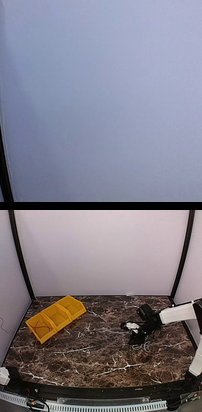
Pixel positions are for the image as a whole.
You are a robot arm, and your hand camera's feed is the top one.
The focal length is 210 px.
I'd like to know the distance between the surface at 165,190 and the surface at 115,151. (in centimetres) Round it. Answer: ~28 cm
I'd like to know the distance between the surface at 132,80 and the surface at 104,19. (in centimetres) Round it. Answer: ~21 cm
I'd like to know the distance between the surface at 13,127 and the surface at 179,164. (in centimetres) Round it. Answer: ~61 cm
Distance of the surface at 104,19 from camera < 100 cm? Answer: Yes
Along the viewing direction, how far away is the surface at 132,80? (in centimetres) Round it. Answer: ~64 cm
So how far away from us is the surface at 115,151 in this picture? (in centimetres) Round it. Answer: ~68 cm
